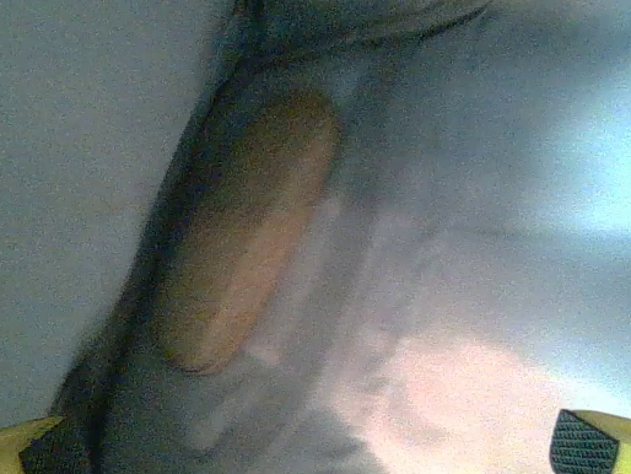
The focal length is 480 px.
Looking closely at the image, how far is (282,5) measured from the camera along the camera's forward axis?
260 millimetres

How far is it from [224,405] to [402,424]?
0.306 feet

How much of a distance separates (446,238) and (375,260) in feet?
0.113

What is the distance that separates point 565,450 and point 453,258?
0.105 metres

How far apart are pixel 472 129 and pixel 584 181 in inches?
1.97

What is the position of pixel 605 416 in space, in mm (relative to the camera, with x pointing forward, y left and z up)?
(85, -52, -32)

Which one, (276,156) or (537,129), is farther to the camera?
(276,156)

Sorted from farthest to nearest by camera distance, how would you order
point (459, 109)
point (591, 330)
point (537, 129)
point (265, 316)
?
point (265, 316) → point (459, 109) → point (537, 129) → point (591, 330)

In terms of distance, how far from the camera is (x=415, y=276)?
0.650 feet

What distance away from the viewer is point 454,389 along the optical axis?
0.172 metres

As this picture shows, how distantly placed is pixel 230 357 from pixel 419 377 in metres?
0.101

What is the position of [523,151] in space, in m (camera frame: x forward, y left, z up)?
(0.183, -0.079, 0.032)

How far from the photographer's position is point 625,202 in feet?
0.503

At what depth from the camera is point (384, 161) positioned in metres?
0.226

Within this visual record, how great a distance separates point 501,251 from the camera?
0.176m

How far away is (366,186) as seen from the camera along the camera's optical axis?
0.753 ft

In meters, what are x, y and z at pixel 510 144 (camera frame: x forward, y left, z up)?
(0.186, -0.075, 0.036)

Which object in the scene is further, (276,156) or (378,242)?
(276,156)

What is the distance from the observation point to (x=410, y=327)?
7.58 inches

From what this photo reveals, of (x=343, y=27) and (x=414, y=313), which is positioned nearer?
(x=414, y=313)

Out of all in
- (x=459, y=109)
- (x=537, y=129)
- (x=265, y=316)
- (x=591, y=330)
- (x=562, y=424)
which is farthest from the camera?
(x=265, y=316)

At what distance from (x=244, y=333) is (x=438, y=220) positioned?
11.1 centimetres

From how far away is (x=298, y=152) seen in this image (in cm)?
24.1
